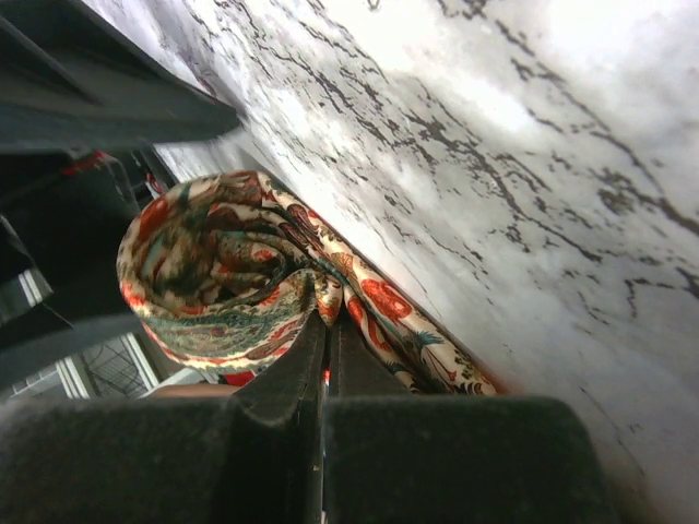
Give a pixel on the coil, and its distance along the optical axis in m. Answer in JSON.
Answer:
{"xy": [218, 273], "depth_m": 0.149}

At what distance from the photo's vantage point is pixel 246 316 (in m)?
0.128

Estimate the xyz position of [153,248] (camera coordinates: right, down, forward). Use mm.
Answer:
(-65, -5, 140)

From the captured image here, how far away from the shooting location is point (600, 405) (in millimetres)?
65

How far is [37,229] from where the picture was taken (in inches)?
6.53

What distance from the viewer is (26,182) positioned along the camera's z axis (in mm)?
165

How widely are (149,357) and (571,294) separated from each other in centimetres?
244.8

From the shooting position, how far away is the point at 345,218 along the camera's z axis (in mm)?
109

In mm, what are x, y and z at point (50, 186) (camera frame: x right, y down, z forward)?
(-118, -30, 165)

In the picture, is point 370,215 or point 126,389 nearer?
point 370,215

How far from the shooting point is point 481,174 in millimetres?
59

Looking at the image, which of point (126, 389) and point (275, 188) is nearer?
point (275, 188)

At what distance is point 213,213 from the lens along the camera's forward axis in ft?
0.488

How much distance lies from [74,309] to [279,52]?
13.8 centimetres

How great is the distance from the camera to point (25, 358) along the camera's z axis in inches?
6.38

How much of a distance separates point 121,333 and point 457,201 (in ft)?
0.516

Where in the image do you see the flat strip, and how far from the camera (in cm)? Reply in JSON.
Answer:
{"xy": [410, 328], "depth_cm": 10.2}

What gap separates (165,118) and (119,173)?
0.086 m

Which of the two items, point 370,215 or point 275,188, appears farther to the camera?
point 275,188
